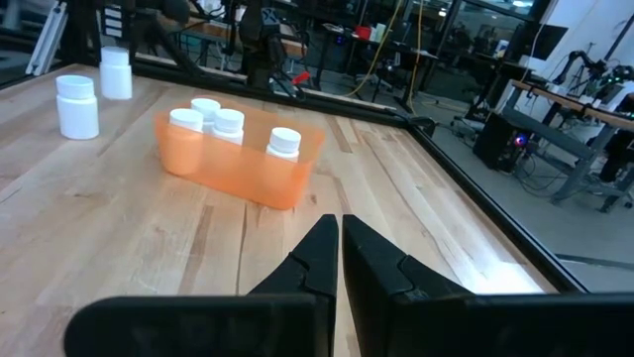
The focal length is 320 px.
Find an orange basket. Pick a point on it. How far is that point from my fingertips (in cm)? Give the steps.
Where the fingertips would meet: pixel (345, 231), depth ~ 10.9 cm
Orange basket: pixel (232, 168), depth ~ 36.3 cm
Forward = object depth - fingertip depth = 36.3 - 10.9 = 25.4 cm
Right of the fingertips ~ -10.2 cm
Down from the fingertips ~ -2.8 cm
Distance = sqrt(forward**2 + right**2 + down**2) = sqrt(25.4**2 + (-10.2)**2 + (-2.8)**2) = 27.5 cm
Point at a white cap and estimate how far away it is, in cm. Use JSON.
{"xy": [75, 85], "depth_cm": 36.8}
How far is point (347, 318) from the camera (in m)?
0.266
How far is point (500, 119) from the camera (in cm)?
314.9
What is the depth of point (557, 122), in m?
3.421
